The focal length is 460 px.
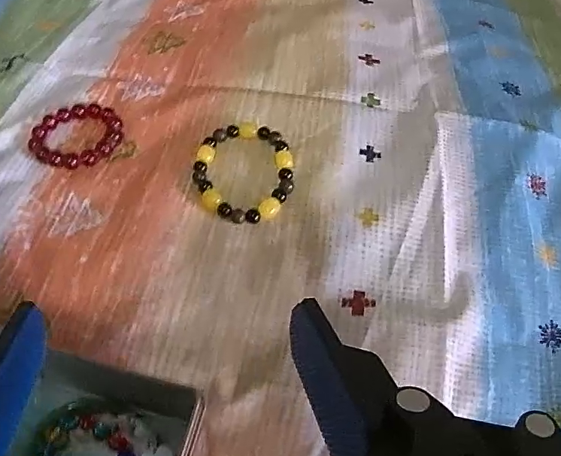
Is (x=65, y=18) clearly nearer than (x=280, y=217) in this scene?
No

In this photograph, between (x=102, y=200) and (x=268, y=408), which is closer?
(x=268, y=408)

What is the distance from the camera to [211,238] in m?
0.287

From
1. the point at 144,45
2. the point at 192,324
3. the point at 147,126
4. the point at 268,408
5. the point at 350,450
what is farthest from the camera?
the point at 144,45

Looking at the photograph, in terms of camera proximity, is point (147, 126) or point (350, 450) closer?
point (350, 450)

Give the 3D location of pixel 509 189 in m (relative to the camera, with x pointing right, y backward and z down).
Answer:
(0.175, -0.318, -0.026)

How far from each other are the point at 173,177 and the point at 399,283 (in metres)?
0.166

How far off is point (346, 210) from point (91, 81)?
0.804ft

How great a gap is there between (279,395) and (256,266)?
8.1 centimetres

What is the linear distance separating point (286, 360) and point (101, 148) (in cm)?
20.3

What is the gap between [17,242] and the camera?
0.269 m

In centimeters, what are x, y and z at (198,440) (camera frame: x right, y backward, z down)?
(-2.8, -16.5, 8.3)

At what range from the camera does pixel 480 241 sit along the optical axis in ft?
0.968

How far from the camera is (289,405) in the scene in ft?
0.742

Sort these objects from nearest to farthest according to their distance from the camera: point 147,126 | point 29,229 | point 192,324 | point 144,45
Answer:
1. point 192,324
2. point 29,229
3. point 147,126
4. point 144,45

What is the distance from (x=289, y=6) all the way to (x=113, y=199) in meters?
0.286

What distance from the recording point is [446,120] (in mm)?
354

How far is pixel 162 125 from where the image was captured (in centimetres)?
33.9

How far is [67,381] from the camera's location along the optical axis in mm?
203

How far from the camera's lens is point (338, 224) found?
29.6 cm

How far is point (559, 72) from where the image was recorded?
1.374 ft

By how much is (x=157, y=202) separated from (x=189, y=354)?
0.109 metres

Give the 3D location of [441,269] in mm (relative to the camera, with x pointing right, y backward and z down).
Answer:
(103, -281, 27)
